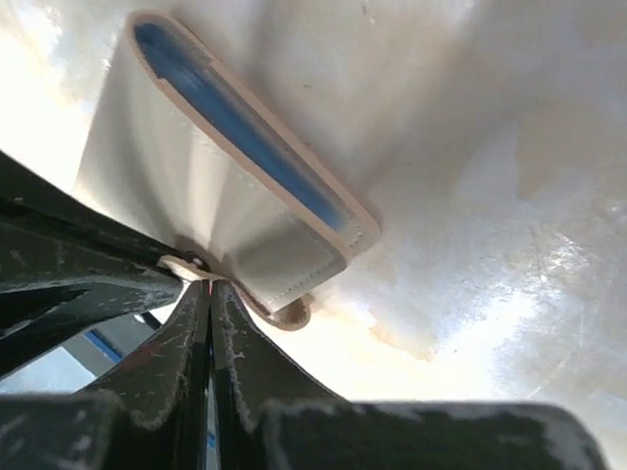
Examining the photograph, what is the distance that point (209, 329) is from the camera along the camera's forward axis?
10.6 centimetres

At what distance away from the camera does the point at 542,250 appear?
0.367 feet

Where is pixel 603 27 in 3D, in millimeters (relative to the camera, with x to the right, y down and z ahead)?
(41, -30, 83)

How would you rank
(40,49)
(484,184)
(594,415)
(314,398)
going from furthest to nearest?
(40,49) > (594,415) > (484,184) > (314,398)

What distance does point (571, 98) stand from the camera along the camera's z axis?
9.2 cm

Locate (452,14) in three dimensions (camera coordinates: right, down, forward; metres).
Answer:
(0.022, -0.036, 0.092)

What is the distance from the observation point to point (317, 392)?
0.08 m

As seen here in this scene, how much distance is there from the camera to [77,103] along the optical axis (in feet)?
0.56

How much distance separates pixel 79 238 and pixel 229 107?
1.86 inches

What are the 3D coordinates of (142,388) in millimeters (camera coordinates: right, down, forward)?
(-24, 22, 75)

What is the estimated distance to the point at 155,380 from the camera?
0.08 meters

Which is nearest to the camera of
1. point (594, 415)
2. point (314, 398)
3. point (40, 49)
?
point (314, 398)

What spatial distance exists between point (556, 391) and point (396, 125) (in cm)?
7.2

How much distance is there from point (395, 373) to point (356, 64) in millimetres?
94

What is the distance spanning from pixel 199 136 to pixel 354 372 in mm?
95

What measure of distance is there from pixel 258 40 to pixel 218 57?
0.01 m

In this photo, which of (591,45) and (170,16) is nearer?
(591,45)

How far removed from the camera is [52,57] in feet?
0.53

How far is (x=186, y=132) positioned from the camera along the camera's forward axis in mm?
120

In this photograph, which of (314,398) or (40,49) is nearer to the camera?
(314,398)

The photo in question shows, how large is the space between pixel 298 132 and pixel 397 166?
0.080 feet

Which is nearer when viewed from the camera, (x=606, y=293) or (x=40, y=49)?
(x=606, y=293)

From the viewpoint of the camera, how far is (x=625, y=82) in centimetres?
8.7
